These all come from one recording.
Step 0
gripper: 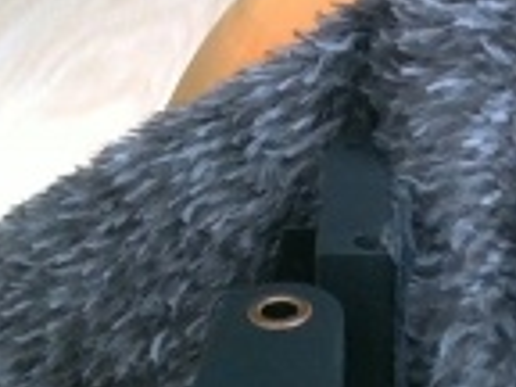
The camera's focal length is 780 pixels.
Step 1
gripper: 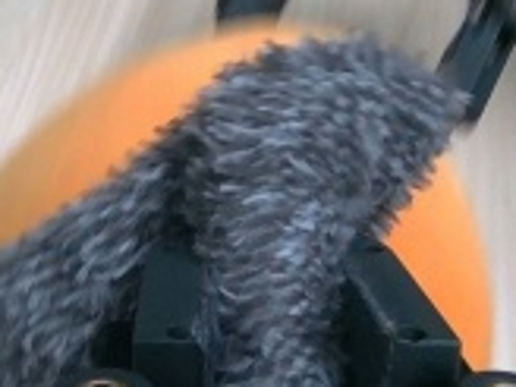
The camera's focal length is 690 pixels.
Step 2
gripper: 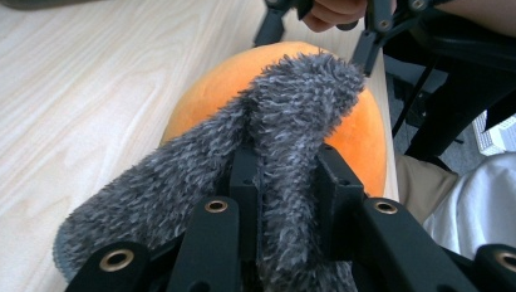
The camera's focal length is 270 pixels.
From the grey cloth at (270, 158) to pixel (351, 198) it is 2.8 centimetres.
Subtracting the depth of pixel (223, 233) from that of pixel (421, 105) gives 131.5 centimetres.
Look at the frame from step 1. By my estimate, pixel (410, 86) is 11.5 centimetres from the camera.
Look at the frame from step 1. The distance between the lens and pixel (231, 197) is 9.6 centimetres.
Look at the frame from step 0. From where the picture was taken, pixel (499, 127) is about 8.9 centimetres away.
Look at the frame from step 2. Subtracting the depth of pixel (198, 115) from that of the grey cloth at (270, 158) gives -4.2 centimetres.
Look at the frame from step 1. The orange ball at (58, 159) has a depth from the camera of 14.2 centimetres.
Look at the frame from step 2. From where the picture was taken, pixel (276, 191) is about 8.4 centimetres away.
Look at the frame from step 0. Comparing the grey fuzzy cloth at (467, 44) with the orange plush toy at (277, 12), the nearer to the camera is the grey fuzzy cloth.
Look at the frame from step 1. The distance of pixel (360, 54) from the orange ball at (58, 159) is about 6.6 centimetres.
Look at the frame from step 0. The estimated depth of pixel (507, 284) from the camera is 8.2 centimetres.
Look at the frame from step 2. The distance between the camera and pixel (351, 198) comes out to 7.5 centimetres.
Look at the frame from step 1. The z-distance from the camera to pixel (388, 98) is 11.1 centimetres.
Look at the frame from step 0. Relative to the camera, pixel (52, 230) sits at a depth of 11.6 centimetres.
